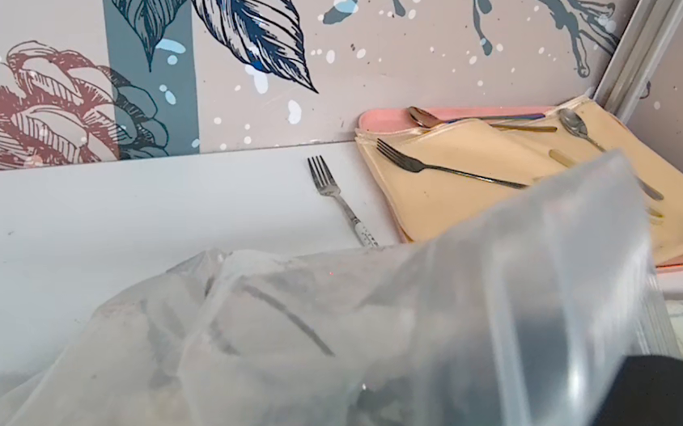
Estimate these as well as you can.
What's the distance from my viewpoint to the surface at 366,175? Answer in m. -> 0.609 m
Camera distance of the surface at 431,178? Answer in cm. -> 61.9 cm
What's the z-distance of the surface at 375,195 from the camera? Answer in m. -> 0.588 m
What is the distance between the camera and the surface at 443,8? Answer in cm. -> 62.8 cm
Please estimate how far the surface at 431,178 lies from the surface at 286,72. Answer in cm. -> 20.0 cm
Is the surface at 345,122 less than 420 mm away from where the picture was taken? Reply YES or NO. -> NO
